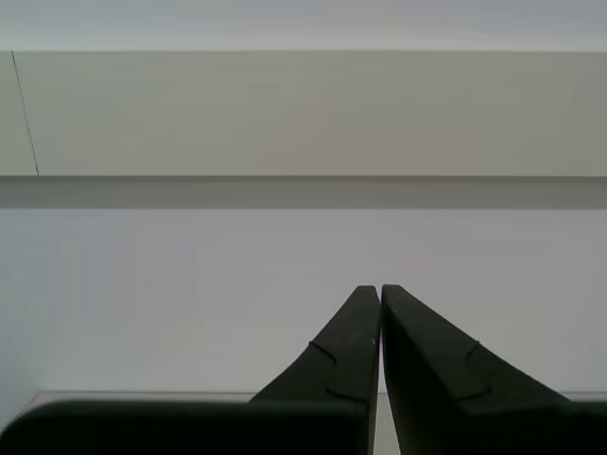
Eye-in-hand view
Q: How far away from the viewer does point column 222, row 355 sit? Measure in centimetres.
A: 58.6 cm
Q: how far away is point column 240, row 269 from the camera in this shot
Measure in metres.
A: 0.555 m
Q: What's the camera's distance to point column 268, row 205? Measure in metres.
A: 0.530 m
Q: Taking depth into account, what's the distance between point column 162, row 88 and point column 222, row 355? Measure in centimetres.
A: 32.8 cm
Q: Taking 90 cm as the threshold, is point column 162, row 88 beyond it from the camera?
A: no
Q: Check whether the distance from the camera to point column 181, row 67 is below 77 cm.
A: yes
